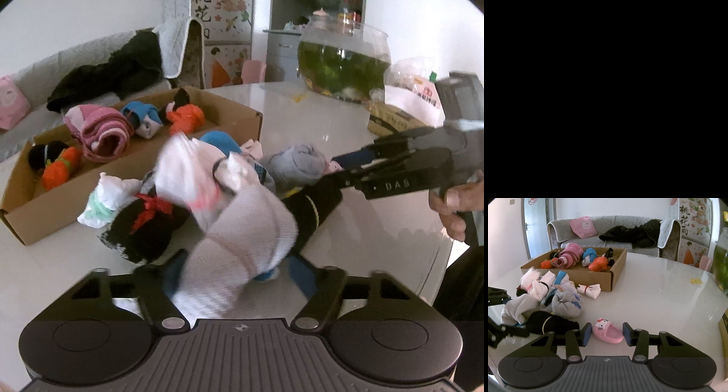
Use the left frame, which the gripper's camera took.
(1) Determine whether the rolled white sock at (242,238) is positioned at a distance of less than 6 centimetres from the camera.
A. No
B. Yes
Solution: A. No
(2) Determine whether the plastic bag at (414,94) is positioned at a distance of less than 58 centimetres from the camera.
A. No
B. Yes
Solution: B. Yes
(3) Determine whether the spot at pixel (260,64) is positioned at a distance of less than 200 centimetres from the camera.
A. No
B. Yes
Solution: B. Yes
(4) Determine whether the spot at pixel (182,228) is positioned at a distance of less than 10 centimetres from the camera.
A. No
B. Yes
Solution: A. No
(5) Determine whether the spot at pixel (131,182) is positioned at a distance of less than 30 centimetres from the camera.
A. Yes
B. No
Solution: A. Yes
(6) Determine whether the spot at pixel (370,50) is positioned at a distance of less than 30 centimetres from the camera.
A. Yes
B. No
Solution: B. No
